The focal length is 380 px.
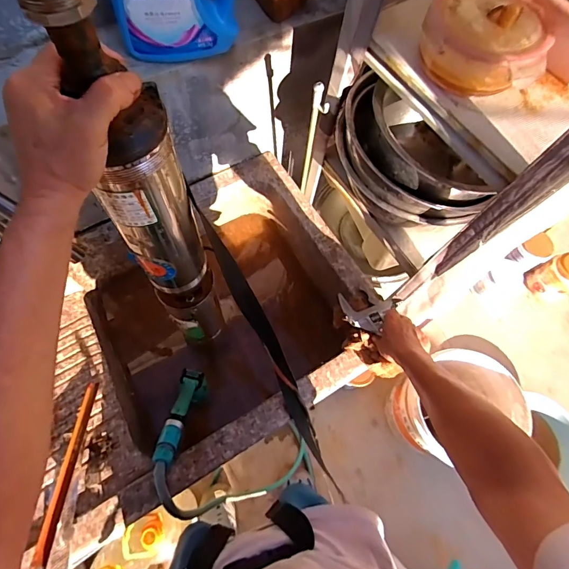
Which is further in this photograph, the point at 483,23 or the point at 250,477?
the point at 250,477

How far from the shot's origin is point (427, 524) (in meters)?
1.258

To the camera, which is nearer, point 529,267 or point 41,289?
point 41,289

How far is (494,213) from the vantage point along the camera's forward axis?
45.1 centimetres

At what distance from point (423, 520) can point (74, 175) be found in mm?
1409

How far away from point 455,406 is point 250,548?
0.925ft

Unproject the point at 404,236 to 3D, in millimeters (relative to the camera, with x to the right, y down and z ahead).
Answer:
(218, -92, 691)

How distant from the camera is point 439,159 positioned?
696 mm

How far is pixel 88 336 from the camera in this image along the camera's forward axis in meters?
0.732

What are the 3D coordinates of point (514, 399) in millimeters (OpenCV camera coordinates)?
(624, 305, 1099)

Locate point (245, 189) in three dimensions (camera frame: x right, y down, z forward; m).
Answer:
(-0.093, -0.226, 0.863)

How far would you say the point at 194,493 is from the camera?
1171 mm

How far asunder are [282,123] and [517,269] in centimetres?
111.0

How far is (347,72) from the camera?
0.546 meters

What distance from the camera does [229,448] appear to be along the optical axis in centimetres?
64.9

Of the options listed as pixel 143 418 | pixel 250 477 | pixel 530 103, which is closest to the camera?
pixel 530 103

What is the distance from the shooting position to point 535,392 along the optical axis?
4.510 feet

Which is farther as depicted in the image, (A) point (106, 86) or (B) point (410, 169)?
(B) point (410, 169)

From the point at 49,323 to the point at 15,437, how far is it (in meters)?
0.072

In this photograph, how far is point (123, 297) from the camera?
0.927 metres

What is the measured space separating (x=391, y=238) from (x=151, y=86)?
0.520 meters

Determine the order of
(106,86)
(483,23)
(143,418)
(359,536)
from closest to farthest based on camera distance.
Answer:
(106,86)
(483,23)
(359,536)
(143,418)

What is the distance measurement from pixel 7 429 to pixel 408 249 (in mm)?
621
